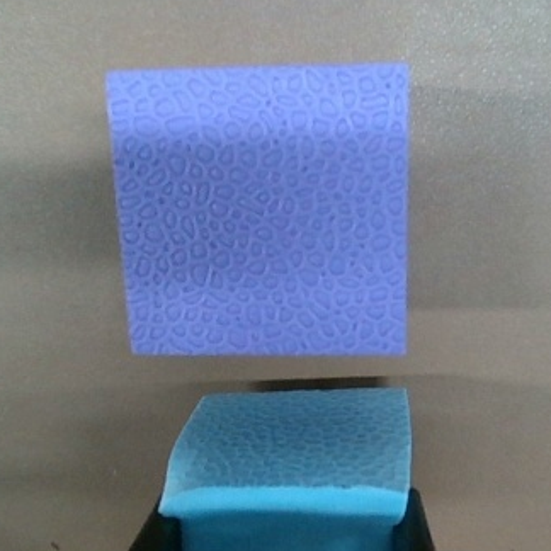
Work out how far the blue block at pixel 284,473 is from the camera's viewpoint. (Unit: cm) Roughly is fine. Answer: 14 centimeters
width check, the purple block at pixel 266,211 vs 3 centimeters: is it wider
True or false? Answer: true
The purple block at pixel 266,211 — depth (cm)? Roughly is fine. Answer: 13 centimeters
